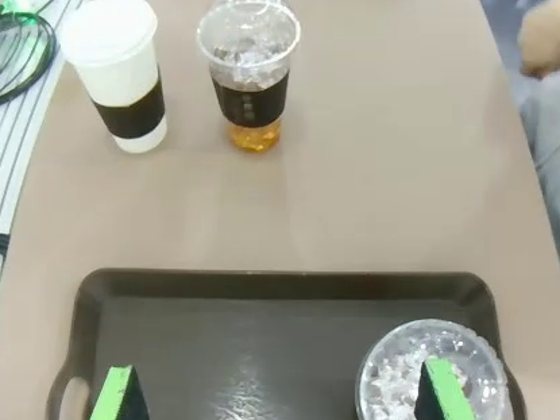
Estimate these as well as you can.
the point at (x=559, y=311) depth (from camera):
444 millimetres.
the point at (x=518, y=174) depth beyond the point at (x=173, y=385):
111 millimetres.
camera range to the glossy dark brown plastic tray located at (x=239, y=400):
406 millimetres.
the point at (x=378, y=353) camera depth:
281 millimetres.
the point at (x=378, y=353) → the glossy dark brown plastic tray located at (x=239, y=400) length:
177 millimetres.
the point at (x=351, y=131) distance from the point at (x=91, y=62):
293 millimetres.
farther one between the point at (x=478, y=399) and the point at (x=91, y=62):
The point at (x=91, y=62).
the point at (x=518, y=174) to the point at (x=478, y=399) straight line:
349 millimetres.
